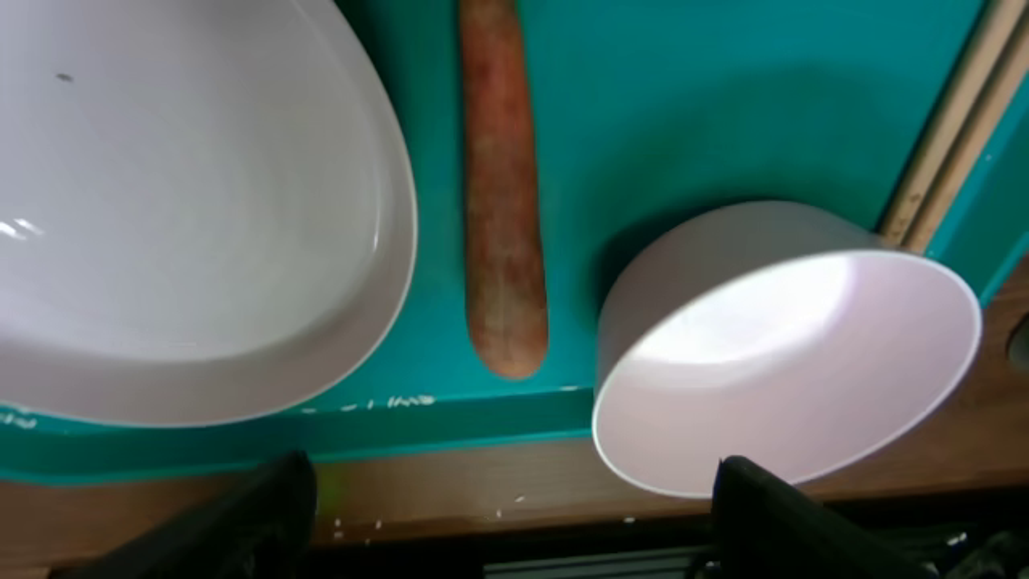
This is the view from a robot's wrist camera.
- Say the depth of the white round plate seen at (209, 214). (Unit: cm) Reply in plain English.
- Relative to the camera, the white round plate seen at (209, 214) sits at a depth of 15.6 centimeters.
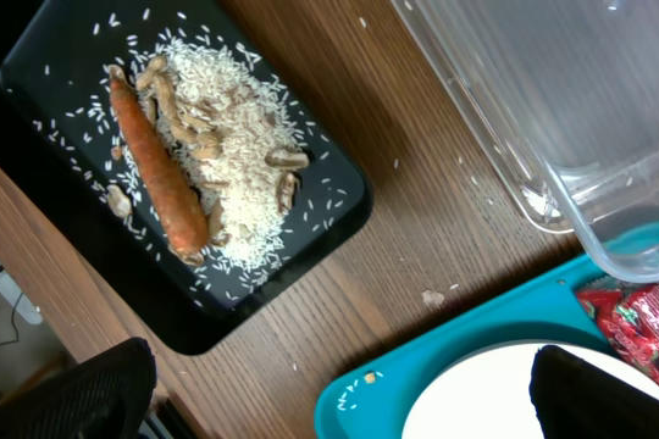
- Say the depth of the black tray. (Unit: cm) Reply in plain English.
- Relative to the camera, the black tray sits at a depth of 30.4 centimeters.
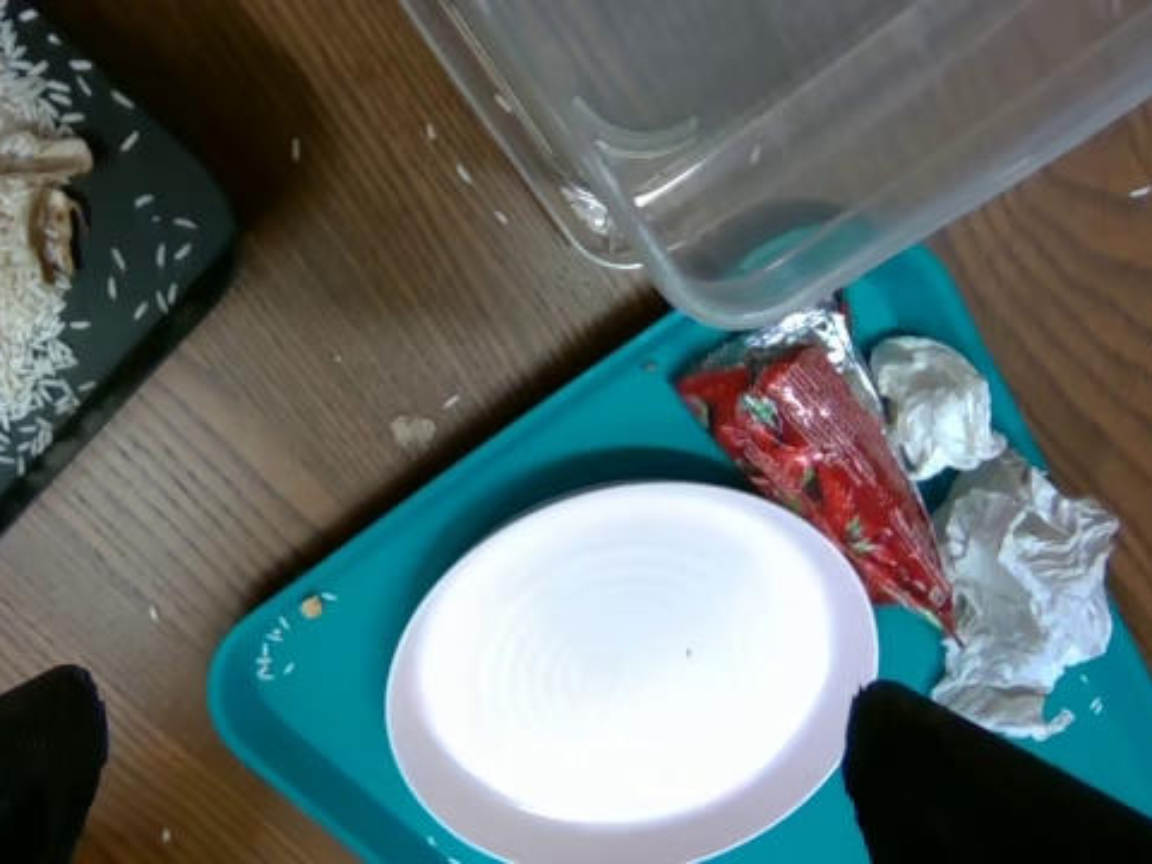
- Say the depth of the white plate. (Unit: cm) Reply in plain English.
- Relative to the camera, the white plate sits at a depth of 30.5 centimeters.
